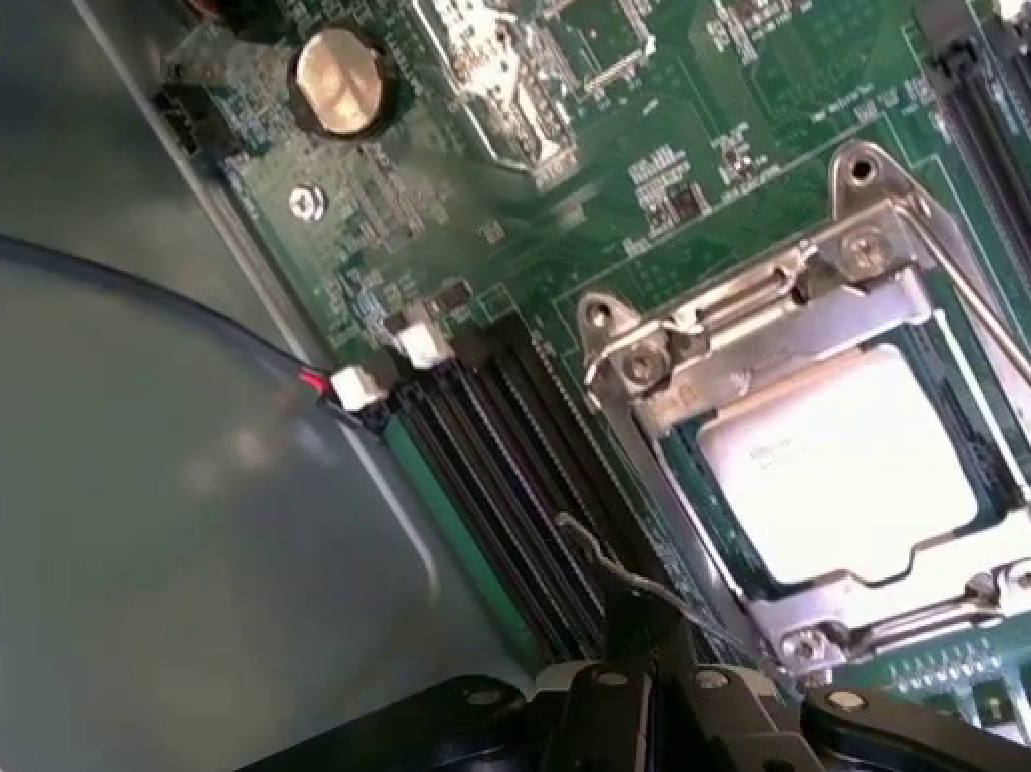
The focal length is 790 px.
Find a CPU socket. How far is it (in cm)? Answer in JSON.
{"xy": [861, 482], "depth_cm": 15.0}
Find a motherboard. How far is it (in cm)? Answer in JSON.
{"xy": [634, 151], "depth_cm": 15.0}
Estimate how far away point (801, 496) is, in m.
0.154
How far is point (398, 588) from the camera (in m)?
0.177
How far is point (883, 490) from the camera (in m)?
0.149
